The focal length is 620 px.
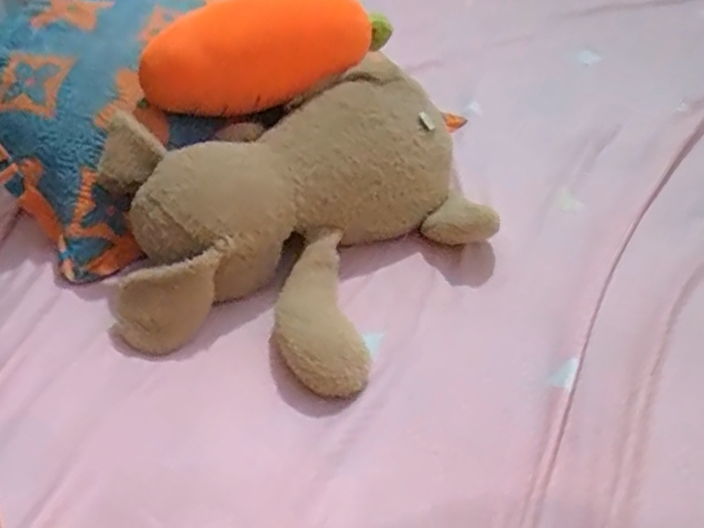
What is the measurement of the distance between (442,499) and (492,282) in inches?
11.98

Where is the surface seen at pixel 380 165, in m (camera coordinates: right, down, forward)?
(0.035, -0.123, 0.771)

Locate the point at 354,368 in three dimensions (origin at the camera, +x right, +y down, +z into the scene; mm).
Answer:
(3, 105, 615)

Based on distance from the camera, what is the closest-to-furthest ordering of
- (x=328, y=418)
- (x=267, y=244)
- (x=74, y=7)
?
(x=328, y=418) → (x=267, y=244) → (x=74, y=7)

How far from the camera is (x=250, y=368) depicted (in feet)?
2.193

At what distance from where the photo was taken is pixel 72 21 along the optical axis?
852 millimetres

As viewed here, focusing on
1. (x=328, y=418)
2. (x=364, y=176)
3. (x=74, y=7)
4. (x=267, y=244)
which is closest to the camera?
(x=328, y=418)

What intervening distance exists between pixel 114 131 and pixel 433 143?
404 mm

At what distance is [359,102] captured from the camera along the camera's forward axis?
79.3 cm

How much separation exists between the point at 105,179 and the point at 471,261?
466 millimetres

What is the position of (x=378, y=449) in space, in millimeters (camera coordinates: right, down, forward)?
(25, 178, 590)

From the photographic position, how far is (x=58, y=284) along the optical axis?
0.742m

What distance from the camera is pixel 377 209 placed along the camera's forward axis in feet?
2.614

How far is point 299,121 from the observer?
0.769m

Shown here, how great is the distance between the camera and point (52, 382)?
0.674m

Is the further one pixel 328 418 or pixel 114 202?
pixel 114 202

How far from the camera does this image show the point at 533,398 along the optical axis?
622 millimetres

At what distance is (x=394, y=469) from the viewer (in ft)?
1.867

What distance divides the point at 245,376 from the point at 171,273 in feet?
0.444

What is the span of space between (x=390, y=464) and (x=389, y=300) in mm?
238

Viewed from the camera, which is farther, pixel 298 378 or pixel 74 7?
pixel 74 7

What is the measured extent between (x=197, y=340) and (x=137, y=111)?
0.294m

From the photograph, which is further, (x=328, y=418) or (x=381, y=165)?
(x=381, y=165)
